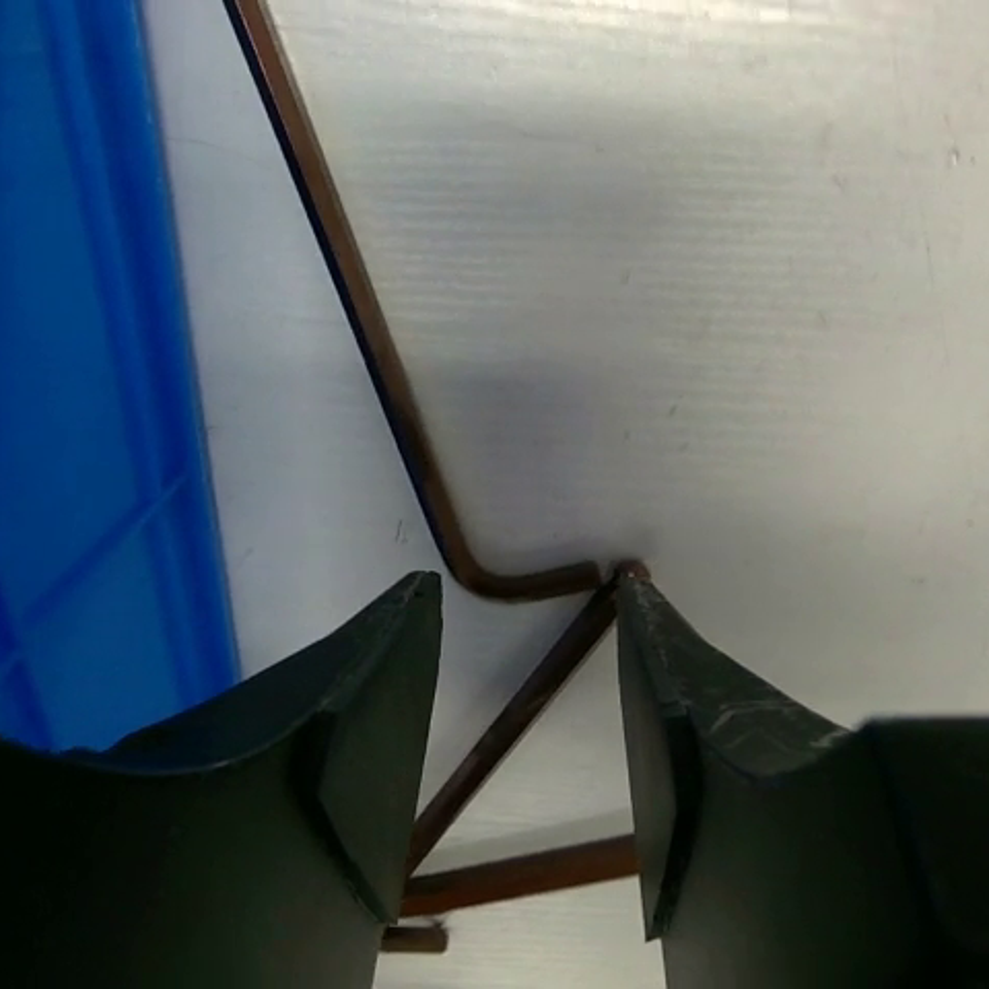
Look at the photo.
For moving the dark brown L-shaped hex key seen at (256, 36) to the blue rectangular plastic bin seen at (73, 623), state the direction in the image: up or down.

Down

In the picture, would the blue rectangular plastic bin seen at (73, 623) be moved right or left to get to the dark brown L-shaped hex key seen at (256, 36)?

Right

